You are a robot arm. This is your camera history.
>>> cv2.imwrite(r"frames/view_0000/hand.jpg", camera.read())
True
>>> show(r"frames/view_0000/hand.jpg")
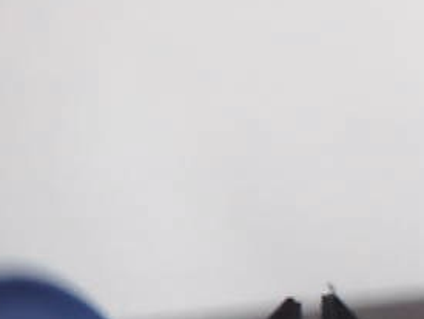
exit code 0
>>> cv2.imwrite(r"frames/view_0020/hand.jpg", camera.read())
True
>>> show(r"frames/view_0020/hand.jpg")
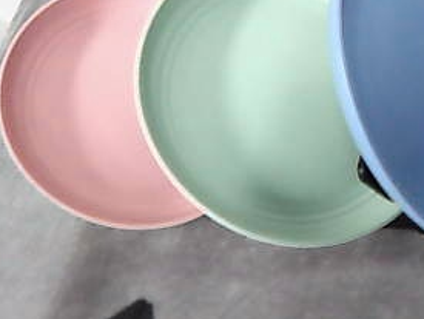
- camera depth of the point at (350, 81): 28 centimeters
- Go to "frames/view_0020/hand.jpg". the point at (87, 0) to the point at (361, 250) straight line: 29 centimeters
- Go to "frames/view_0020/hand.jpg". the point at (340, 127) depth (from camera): 44 centimeters
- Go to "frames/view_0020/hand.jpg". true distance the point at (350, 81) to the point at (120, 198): 28 centimeters
